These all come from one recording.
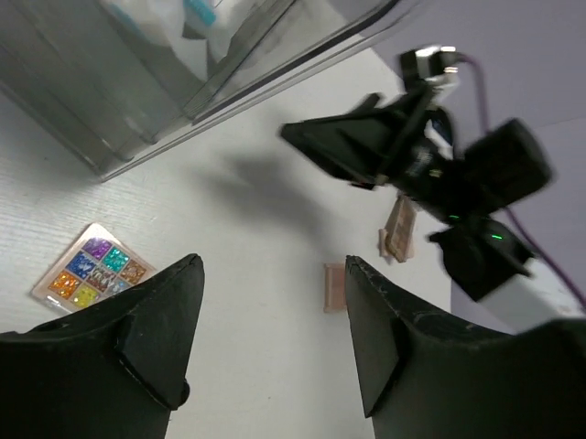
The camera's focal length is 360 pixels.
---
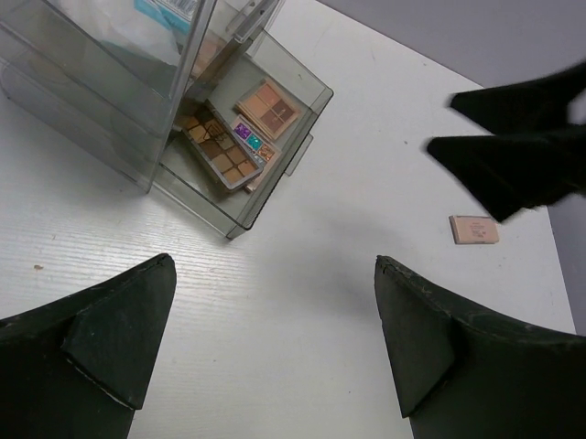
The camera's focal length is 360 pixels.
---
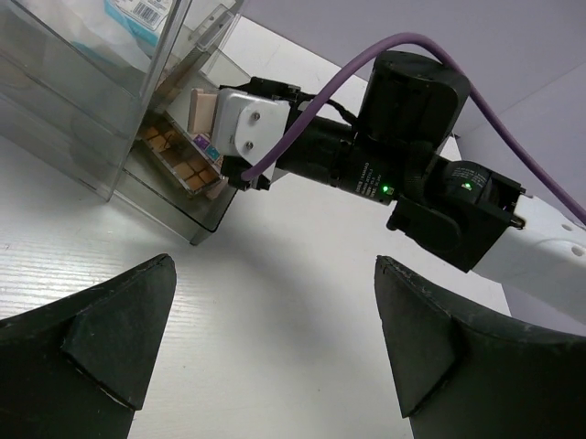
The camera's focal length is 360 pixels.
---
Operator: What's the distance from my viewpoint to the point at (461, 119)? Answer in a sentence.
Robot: It's 0.908 m away.
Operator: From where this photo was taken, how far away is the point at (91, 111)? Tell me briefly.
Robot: 0.276 m or so.
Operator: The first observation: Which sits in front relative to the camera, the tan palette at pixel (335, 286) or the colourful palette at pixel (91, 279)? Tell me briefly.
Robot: Should be the colourful palette.
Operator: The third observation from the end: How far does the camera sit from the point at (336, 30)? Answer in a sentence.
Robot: It's roughly 0.136 m from the lens.
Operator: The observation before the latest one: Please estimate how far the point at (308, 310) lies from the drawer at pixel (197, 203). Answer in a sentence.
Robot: That's roughly 0.178 m.
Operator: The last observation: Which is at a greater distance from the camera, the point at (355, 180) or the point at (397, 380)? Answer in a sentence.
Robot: The farther one is the point at (355, 180).
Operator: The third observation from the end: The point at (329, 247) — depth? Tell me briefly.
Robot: Around 0.522 m.
